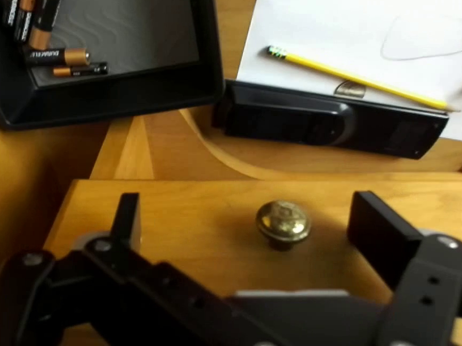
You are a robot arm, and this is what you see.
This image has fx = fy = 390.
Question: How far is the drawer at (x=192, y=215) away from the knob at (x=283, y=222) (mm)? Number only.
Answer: 42

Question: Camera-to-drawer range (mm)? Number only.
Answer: 180

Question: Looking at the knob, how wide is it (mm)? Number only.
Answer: 22

